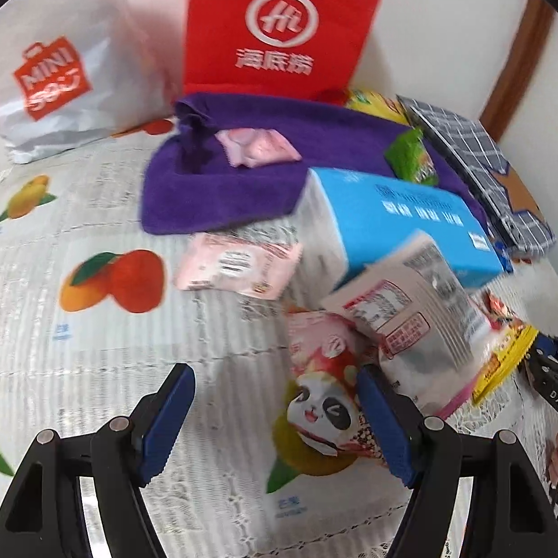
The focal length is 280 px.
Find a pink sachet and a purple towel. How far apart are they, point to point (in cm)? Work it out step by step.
Pink sachet: pixel (235, 266), depth ≈ 16.7 cm
Purple towel: pixel (235, 181), depth ≈ 18.4 cm
Difference in the image plane ≈ 6.4 cm
Depth difference = 18.4 − 16.7 = 1.7 cm
Total distance = √(difference in the image plane² + depth difference²) = √(6.4² + 1.7²) = 6.6 cm
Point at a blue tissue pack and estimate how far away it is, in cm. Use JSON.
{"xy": [394, 217], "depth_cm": 15.8}
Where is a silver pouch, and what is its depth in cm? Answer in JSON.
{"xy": [411, 325], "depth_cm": 10.1}
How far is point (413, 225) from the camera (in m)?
0.160
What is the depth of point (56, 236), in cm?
17.7
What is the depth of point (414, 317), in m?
0.101
